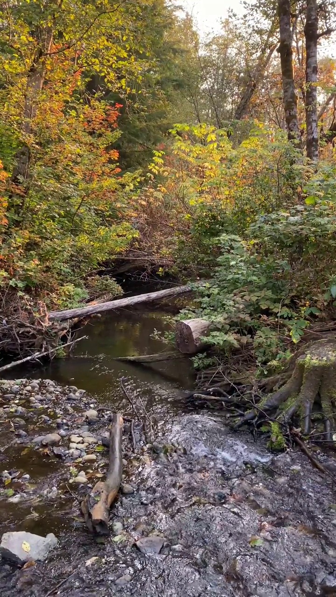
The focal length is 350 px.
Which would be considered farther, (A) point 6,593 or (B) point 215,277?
(B) point 215,277

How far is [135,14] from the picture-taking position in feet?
28.5

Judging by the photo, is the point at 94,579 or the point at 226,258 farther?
the point at 226,258

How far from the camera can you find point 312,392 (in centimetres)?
441

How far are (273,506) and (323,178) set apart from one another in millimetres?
5097

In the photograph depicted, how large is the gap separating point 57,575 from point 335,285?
13.9ft

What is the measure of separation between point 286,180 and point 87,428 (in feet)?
24.0

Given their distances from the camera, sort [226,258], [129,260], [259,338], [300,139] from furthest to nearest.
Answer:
[129,260] → [300,139] → [226,258] → [259,338]

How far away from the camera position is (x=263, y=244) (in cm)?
642

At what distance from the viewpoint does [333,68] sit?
60.7ft

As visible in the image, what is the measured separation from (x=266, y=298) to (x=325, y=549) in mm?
3964

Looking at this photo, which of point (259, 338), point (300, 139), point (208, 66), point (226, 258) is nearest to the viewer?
point (259, 338)

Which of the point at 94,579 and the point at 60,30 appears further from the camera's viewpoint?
the point at 60,30

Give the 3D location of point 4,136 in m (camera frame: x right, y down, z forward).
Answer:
(-3.80, -3.76, 8.17)

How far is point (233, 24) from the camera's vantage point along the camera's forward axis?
65.5 ft

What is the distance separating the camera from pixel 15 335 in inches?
279

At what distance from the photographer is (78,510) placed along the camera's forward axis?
3.23 metres

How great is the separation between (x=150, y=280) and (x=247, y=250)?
608cm

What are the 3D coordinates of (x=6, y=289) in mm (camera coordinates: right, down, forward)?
(-3420, -193, 7461)

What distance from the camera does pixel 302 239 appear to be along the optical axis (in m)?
5.50

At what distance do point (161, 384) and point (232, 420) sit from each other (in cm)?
184

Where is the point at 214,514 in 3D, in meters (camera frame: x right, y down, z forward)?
(0.43, 1.98, 3.22)

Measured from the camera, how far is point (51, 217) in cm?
939
